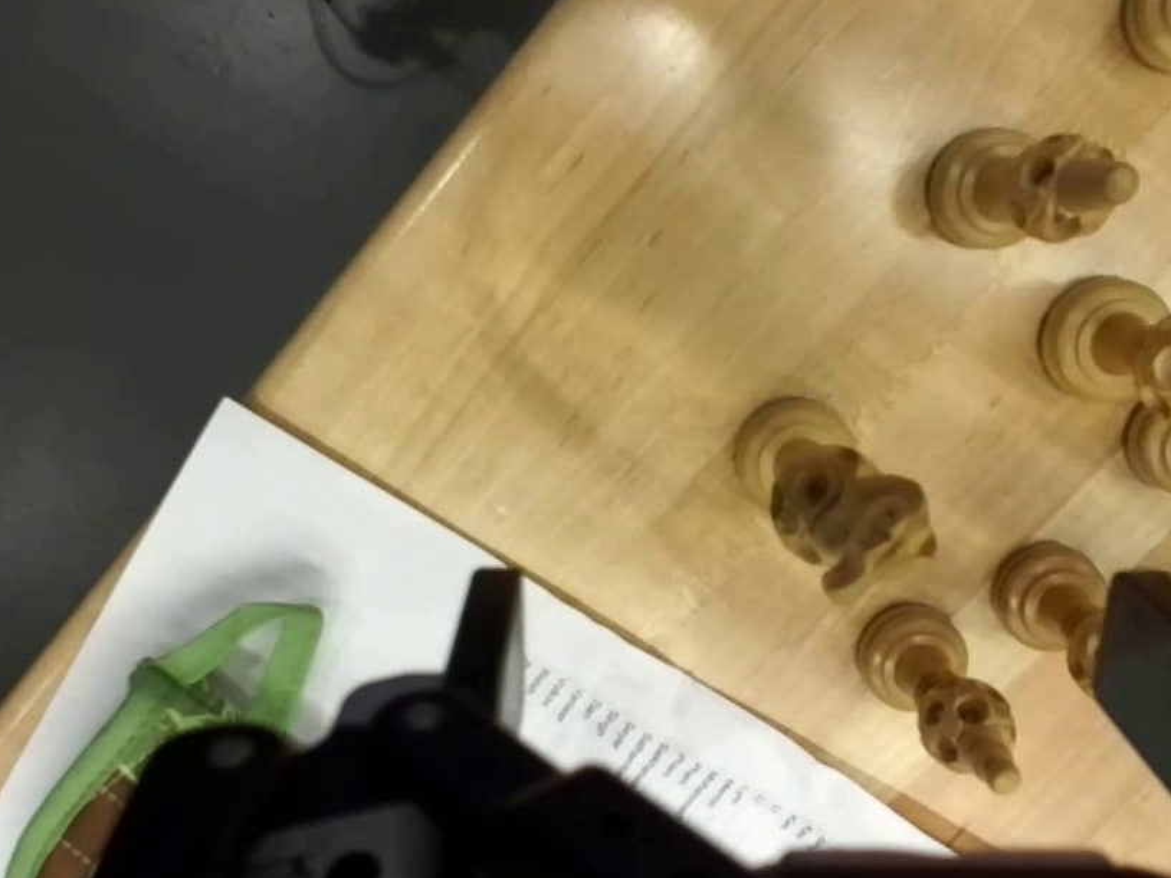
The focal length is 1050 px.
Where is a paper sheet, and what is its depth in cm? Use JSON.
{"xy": [278, 530], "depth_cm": 27.4}
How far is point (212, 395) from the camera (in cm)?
129.4
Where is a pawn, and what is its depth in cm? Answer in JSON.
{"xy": [1019, 187], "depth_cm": 21.1}
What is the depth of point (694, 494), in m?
0.275
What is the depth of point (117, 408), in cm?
129.3
